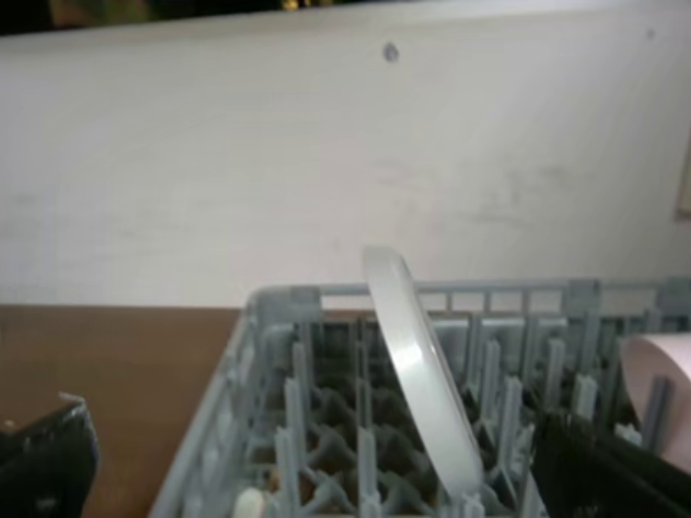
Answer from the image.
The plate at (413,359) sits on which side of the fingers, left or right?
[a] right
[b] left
a
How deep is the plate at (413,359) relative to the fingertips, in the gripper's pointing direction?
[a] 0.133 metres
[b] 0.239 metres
a
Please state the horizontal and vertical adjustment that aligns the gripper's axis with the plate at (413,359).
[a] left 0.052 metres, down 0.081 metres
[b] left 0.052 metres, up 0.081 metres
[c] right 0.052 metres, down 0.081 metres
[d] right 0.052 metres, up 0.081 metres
c
